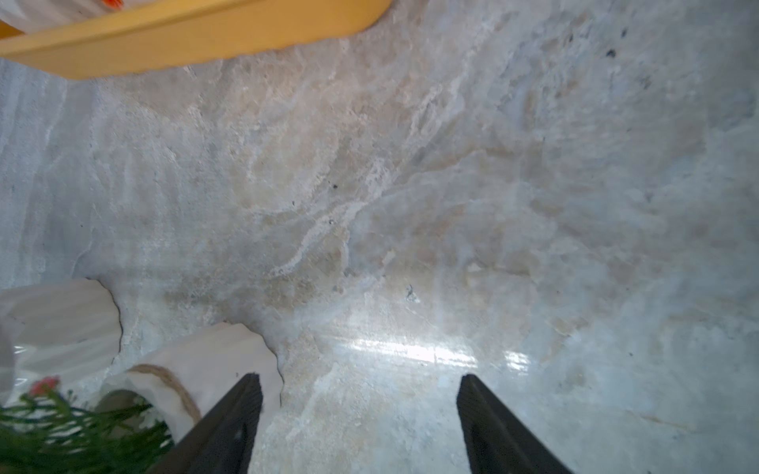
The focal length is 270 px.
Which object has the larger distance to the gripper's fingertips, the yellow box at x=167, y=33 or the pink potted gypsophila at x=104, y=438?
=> The yellow box
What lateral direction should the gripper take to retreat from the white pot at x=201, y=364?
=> Right
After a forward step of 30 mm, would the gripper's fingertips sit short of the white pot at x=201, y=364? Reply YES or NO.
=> YES
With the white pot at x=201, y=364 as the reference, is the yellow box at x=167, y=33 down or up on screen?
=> Up
